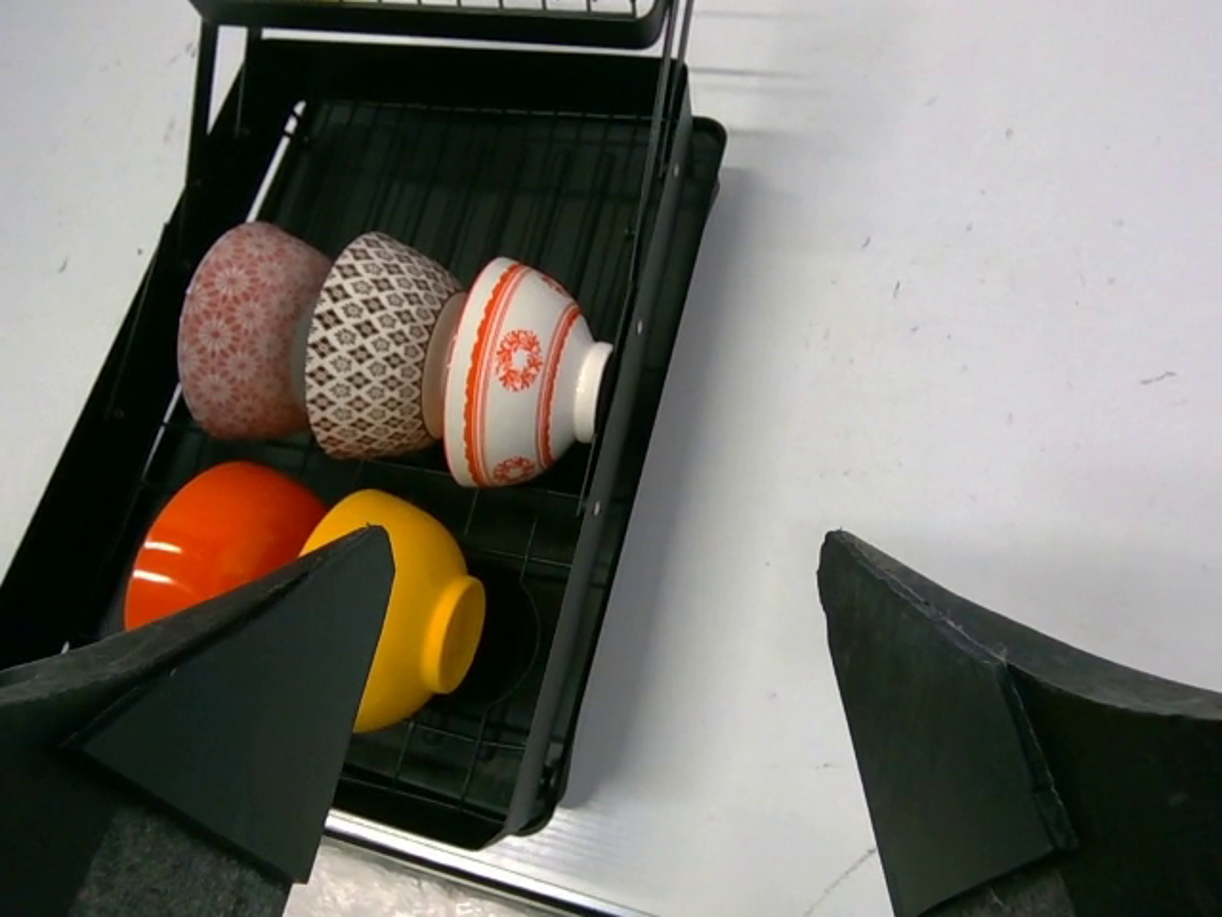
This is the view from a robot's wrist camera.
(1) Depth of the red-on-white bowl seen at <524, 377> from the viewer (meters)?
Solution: 0.326 meters or so.
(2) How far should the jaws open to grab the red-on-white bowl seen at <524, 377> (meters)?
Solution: roughly 0.069 meters
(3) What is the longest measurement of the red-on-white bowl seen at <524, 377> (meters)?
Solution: Best guess, 0.099 meters.
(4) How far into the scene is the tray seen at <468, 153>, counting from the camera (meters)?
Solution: Estimated at 0.503 meters.
